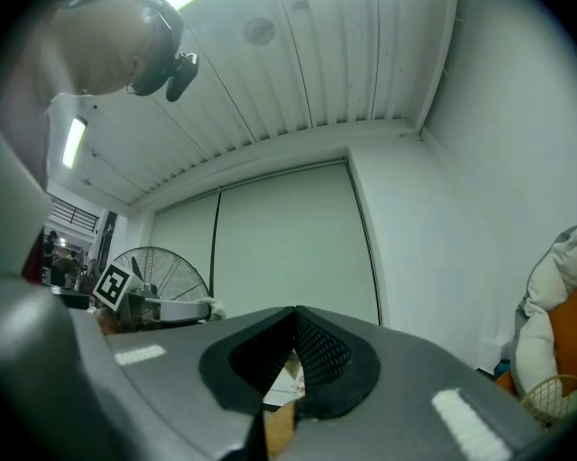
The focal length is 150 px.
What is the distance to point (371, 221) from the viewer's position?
119.1cm

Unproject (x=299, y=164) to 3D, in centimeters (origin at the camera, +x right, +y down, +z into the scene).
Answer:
(14.1, -85.7, 182.5)

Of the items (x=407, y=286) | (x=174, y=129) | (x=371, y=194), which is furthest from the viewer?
(x=174, y=129)

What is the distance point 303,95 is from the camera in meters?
1.24

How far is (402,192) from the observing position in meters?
1.16

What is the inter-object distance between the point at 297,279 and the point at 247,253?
635 millimetres

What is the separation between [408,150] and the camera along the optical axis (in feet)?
4.26

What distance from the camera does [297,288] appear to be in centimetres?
133.7

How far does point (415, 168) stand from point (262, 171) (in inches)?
72.60

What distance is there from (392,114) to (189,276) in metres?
2.55

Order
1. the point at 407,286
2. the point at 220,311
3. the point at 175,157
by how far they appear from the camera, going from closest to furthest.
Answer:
1. the point at 220,311
2. the point at 407,286
3. the point at 175,157

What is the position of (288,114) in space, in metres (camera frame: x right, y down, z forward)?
(-0.017, -1.346, 1.469)

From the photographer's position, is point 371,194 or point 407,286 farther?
point 371,194

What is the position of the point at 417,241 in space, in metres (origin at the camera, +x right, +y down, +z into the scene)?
(1.067, 0.089, 0.986)

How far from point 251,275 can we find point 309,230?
776 mm

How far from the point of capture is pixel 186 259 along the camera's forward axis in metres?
1.88

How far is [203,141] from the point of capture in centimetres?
170.8

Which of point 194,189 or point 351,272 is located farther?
point 194,189

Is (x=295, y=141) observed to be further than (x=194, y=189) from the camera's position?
No

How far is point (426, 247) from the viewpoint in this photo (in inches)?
37.22

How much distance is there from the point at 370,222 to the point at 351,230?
21.1cm

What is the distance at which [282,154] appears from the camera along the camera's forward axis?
1.71m

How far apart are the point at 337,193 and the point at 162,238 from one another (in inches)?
117.23
